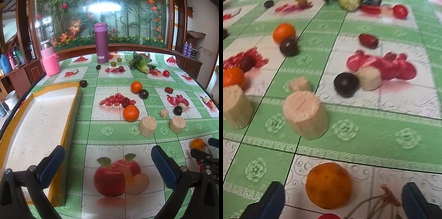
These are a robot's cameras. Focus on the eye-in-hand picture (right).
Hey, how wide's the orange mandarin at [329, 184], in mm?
32 millimetres
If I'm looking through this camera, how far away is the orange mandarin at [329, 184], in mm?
121 millimetres
